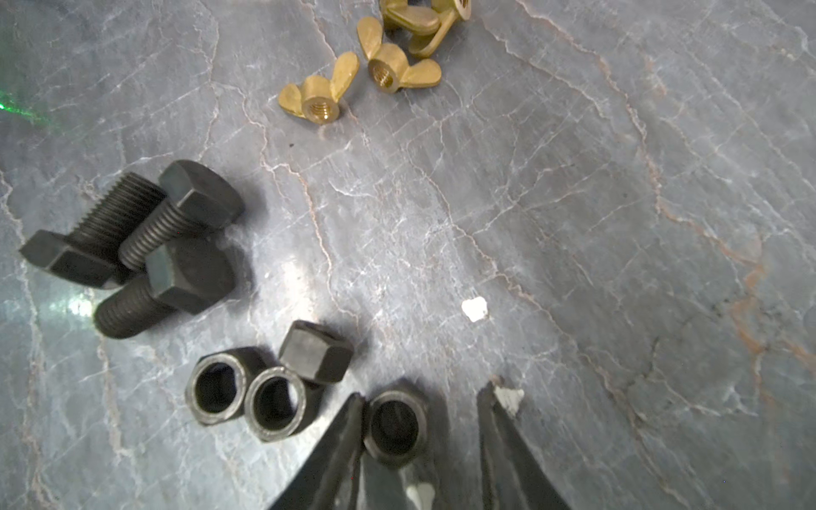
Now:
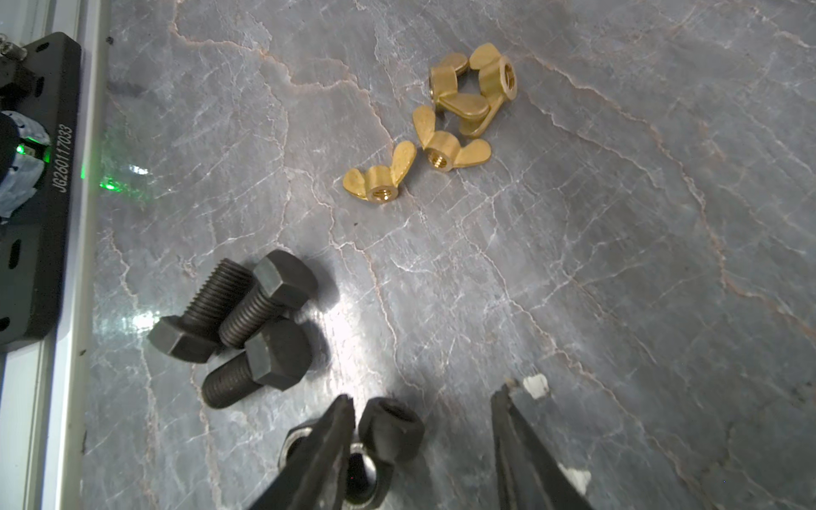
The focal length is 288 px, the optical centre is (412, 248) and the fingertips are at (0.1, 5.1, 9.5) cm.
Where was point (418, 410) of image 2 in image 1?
[351, 336]
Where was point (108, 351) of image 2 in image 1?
out of view
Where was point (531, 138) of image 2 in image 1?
[484, 64]
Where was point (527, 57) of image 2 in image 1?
out of view
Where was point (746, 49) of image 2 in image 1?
out of view
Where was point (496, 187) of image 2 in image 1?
[445, 112]
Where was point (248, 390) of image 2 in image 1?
[153, 316]
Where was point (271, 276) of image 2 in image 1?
[181, 184]
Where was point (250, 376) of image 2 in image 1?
[151, 293]
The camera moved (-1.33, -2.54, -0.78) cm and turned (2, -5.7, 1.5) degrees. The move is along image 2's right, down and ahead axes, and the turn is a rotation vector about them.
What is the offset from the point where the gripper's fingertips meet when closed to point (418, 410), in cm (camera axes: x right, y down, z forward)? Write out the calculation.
In image 1: (351, 336)
Lens distortion: small, but non-square pixels can throw off triangulation
Depth ~ 11.4 cm
Right of the camera ~ 0.2 cm
Down from the camera ~ 6.0 cm
Offset = (right, down, depth) - fingertips = (0.2, 6.0, 11.4) - (0.1, 5.1, 9.5) = (0.1, 0.9, 1.9) cm
Would closing now pinch that exact spot? maybe
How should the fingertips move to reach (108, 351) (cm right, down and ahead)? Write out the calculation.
In image 1: out of view, so can't triangulate
Depth ~ 14.4 cm
Right of the camera ~ -15.3 cm
Down from the camera ~ 4.8 cm
Offset = (right, down, depth) - fingertips = (-15.3, 4.8, 14.4) - (0.1, 5.1, 9.5) = (-15.4, -0.3, 4.9) cm
Would closing now pinch that exact spot? no
